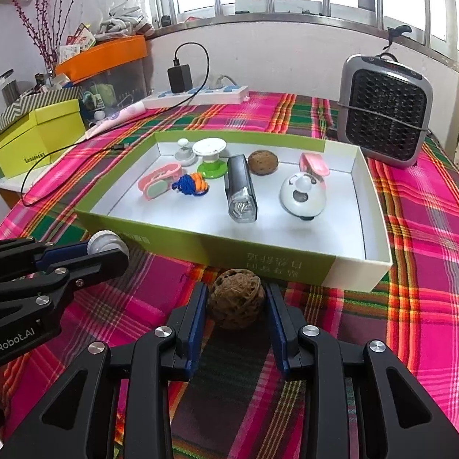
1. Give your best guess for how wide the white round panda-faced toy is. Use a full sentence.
To grasp the white round panda-faced toy, the gripper must open about 3.9 cm.
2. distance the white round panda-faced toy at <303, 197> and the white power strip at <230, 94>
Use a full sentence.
The vector from the white round panda-faced toy at <303, 197> to the white power strip at <230, 94> has a length of 33.0 cm.
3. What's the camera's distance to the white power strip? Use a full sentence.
Measured from the camera, the white power strip is 38.6 cm away.
